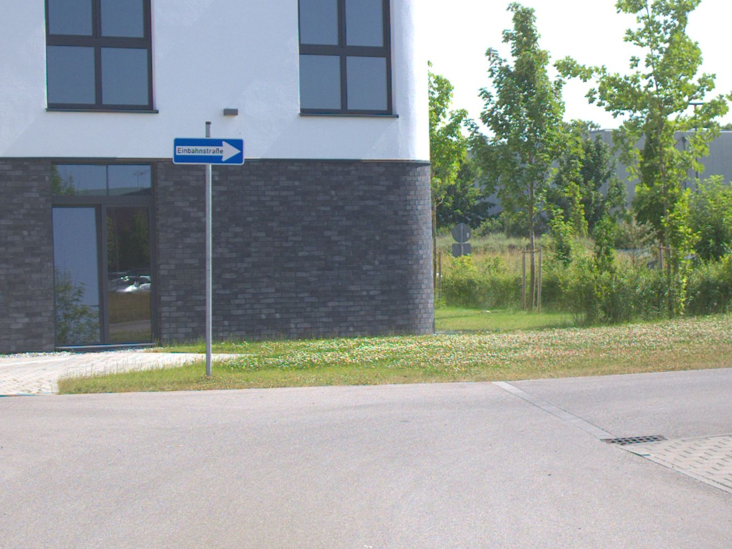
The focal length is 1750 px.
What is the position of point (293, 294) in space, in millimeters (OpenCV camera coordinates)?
(-1143, 319, 27692)

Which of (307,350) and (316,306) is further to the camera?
(316,306)

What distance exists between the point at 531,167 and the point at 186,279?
1234 cm

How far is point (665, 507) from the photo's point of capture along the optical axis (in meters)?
10.7

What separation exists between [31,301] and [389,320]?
233 inches

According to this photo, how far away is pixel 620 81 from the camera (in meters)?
31.7

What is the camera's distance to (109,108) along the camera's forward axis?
26.5 metres

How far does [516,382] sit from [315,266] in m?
8.71

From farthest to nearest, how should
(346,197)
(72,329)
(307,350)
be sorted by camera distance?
(346,197), (72,329), (307,350)

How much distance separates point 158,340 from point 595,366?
340 inches

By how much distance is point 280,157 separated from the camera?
27.6 m

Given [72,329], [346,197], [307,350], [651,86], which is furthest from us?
[651,86]

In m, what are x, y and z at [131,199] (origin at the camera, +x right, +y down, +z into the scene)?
(-3.58, -1.14, 26.73)

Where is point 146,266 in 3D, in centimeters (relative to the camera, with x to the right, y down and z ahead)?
(-342, -12, 2718)

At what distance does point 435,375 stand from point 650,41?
524 inches

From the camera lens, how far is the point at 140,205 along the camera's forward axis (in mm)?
26799

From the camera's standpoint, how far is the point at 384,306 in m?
28.3

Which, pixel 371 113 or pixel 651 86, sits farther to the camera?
pixel 651 86

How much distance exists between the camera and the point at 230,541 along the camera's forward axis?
30.7ft

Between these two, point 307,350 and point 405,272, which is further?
point 405,272

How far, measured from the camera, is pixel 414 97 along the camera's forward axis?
1127 inches

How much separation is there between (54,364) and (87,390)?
15.7 feet

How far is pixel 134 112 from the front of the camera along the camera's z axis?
26.5 meters
